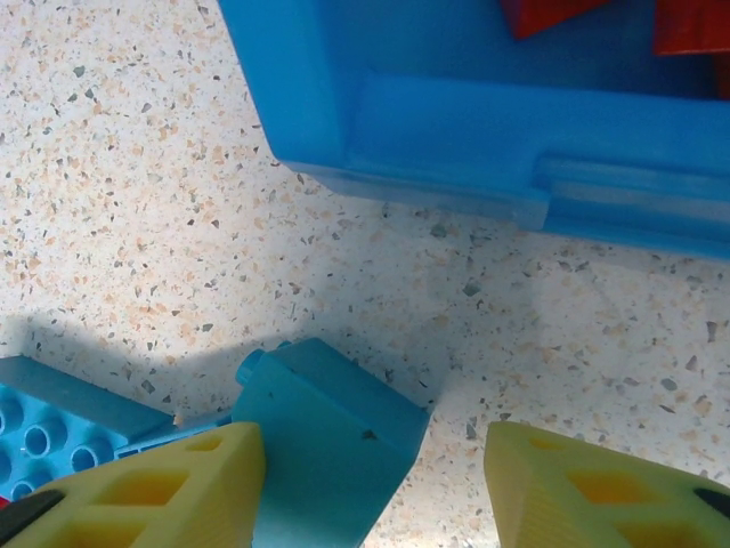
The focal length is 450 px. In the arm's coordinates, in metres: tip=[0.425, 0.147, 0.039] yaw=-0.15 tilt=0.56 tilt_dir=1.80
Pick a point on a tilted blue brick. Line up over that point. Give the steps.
Tilted blue brick: at (325, 451)
Going straight down, the gripper lands at: (373, 444)
Offset right in the picture ~ -0.008 m
Offset up in the picture ~ 0.000 m
Picture right, in the arm's axes = (cos(yaw), sin(yaw)) = (cos(-0.15), sin(-0.15)) = (0.989, -0.149)
Picture up, in the arm's axes = (-sin(yaw), cos(yaw)) = (0.149, 0.989)
Move = offset right * picture right + offset up * picture up = -0.008 * (0.989, -0.149) + 0.000 * (0.149, 0.989) = (-0.008, 0.001) m
Goal = tip + move = (0.425, 0.147) + (-0.008, 0.001) = (0.417, 0.148) m
Distance to move = sqrt((-0.008)**2 + 0.001**2) = 0.008 m
Lined up before moving (within 0.02 m)? 0.008 < 0.02, so yes
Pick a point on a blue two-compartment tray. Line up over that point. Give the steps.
Blue two-compartment tray: at (456, 127)
Going straight down, the gripper lands at: (373, 444)
Offset right in the picture ~ 0.019 m
Offset up in the picture ~ 0.053 m
Picture right, in the arm's axes = (cos(yaw), sin(yaw)) = (cos(-0.15), sin(-0.15)) = (0.989, -0.149)
Picture up, in the arm's axes = (-sin(yaw), cos(yaw)) = (0.149, 0.989)
Move = offset right * picture right + offset up * picture up = 0.019 * (0.989, -0.149) + 0.053 * (0.149, 0.989) = (0.027, 0.050) m
Goal = tip + move = (0.425, 0.147) + (0.027, 0.050) = (0.452, 0.197) m
Distance to move = sqrt(0.027**2 + 0.050**2) = 0.057 m
Lined up before moving (within 0.02 m)? 0.057 >= 0.02, so no
